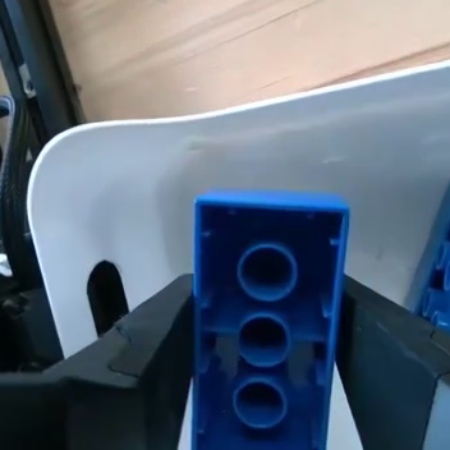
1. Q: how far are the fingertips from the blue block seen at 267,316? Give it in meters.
0.021 m.
